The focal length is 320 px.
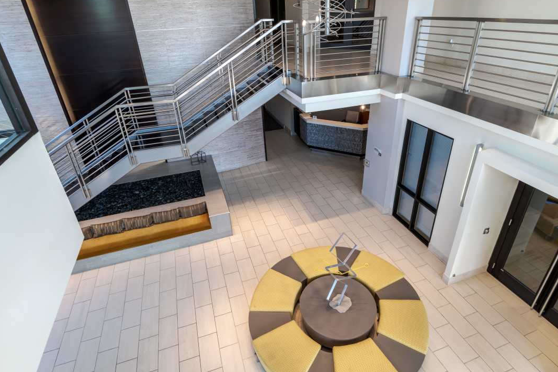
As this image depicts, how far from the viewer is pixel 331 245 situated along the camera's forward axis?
18.3 feet

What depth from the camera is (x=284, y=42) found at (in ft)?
16.5

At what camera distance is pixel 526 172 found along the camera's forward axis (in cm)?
336

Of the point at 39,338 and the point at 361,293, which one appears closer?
the point at 39,338

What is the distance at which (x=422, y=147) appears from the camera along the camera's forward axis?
522 cm

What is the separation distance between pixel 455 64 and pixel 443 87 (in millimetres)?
2092

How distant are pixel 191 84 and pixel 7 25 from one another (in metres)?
3.05

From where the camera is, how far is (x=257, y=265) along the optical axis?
532 cm

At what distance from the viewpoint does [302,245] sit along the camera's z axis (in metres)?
5.68

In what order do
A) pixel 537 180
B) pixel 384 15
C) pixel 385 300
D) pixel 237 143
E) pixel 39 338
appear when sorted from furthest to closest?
pixel 237 143 > pixel 384 15 > pixel 385 300 > pixel 537 180 > pixel 39 338

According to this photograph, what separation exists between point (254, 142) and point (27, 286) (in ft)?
20.8

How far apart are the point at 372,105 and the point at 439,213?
234 centimetres

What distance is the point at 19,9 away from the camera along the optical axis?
5374 mm

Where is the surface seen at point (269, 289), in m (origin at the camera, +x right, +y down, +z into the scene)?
(-0.12, 1.32, 4.13)

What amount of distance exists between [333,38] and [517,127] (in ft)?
21.0

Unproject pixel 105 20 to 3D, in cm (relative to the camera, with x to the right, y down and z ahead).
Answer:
(-321, -308, 598)

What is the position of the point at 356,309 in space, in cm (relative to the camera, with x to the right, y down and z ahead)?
(92, 146, 380)

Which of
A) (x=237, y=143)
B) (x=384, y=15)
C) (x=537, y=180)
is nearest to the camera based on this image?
(x=537, y=180)

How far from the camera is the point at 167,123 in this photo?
278 inches

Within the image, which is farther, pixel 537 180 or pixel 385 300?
pixel 385 300

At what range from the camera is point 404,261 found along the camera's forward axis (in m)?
5.23

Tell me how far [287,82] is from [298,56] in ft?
1.44
